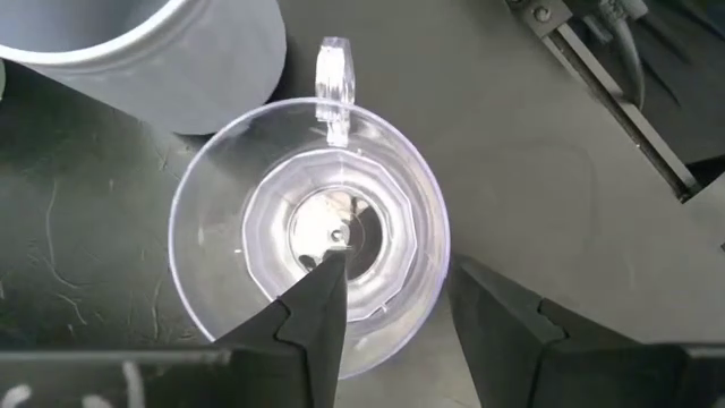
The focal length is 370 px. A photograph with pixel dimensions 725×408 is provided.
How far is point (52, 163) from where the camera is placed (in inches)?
7.39

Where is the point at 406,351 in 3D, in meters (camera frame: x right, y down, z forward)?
(0.020, 0.069, 0.176)

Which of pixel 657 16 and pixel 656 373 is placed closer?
pixel 656 373

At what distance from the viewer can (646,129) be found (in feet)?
0.606

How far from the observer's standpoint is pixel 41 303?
18.0cm

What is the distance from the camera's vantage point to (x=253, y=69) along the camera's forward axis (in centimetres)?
14.7

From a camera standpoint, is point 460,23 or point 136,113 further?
point 460,23

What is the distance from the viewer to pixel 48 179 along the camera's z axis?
0.187 meters

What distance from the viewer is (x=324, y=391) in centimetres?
7.5

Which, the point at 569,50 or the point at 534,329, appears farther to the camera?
the point at 569,50

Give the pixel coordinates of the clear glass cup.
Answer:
[310, 231]

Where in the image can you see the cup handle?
(332, 77)

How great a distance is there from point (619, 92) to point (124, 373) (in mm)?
229

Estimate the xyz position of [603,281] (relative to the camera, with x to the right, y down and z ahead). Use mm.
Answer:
(116, 36, 178)

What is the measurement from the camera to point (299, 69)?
0.628 ft

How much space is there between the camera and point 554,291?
178 mm

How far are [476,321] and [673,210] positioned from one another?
16.1cm

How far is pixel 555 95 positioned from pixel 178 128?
18.4 centimetres

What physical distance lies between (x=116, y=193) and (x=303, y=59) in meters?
0.118
